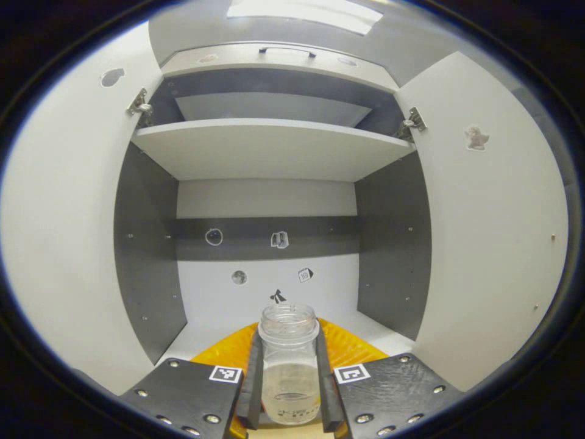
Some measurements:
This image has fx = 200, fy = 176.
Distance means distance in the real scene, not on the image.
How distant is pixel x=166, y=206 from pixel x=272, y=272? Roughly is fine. 33 centimeters
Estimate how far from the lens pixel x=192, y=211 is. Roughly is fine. 46 centimeters
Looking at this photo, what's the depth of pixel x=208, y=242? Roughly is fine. 46 centimeters
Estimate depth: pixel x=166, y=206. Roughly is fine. 38 centimeters
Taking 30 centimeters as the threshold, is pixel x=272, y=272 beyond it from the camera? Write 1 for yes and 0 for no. 1
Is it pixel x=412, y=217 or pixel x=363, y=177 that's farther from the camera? Pixel x=363, y=177
